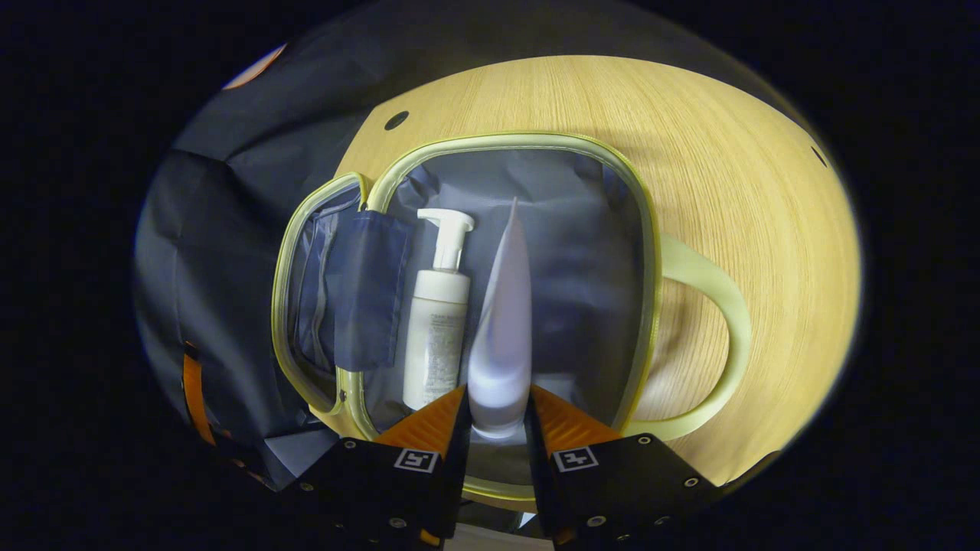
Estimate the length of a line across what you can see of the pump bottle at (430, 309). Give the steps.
Real size ≈ 4.4 cm
Endpoints: (410, 308), (466, 313)
Size in the image = √((466 - 410)² + (313 - 308)²) = 56 px
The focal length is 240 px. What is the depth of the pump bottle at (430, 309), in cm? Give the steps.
Depth = focal length · real size / size in the image = 240 · 4.4 / 56 = 18.9 cm
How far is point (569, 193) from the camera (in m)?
0.176
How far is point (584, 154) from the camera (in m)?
0.137
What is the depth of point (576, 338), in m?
0.172
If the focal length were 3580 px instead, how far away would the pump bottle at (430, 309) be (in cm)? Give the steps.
Depth = focal length · real size / size in the image = 3580 · 4.4 / 56 = 281.3 cm
